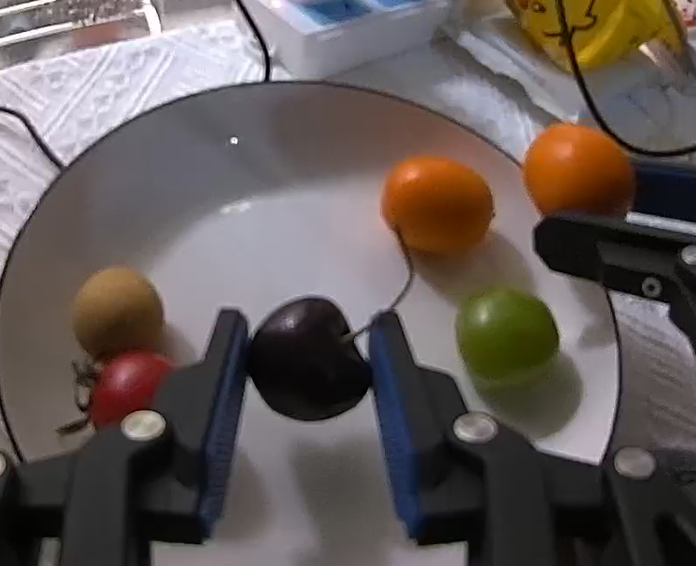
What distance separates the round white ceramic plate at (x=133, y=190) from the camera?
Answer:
15.9 centimeters
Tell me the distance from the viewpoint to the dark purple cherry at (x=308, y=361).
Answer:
11.2 centimeters
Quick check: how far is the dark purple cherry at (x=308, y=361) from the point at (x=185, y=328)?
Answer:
5.6 centimeters
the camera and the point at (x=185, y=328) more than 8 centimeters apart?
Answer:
Yes
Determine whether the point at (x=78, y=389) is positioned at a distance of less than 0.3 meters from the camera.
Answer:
Yes
